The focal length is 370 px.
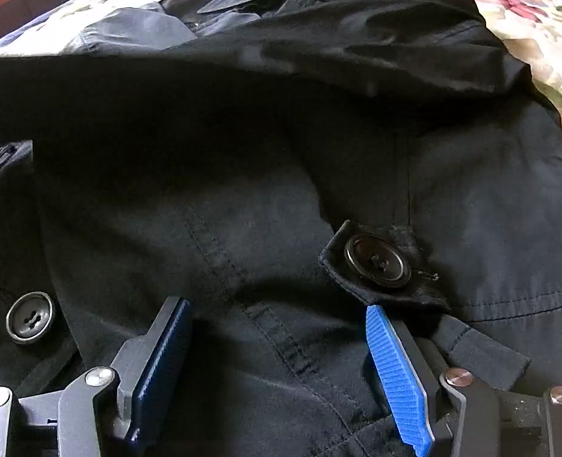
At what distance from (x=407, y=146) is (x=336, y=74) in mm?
48

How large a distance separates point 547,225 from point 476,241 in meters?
0.035

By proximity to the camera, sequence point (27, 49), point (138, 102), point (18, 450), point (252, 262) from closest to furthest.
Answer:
point (18, 450)
point (252, 262)
point (138, 102)
point (27, 49)

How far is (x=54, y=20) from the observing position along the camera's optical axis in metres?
0.564

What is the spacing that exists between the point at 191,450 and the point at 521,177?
0.564ft

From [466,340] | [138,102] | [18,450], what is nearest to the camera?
[18,450]

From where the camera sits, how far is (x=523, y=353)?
94 millimetres

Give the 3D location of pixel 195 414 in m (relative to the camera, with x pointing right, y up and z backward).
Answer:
(-0.023, -0.051, -0.091)

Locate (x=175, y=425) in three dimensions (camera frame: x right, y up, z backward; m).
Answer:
(-0.028, -0.054, -0.089)

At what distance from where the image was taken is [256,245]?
12.4cm

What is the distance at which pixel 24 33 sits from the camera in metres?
0.538

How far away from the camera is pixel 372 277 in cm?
10.5

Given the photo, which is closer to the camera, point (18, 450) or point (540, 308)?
point (18, 450)

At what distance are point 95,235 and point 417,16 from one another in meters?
0.252

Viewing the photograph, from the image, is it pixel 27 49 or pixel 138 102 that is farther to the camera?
pixel 27 49

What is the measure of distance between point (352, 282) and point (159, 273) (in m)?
0.062

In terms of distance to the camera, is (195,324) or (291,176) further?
(291,176)

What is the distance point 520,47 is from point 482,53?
0.156m

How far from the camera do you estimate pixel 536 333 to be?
97 millimetres

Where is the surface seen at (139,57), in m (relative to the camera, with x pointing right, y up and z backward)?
(-0.058, 0.069, -0.134)

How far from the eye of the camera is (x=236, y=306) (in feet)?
0.366

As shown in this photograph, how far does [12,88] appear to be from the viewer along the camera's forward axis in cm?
11.6

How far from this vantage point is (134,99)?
14.4 cm
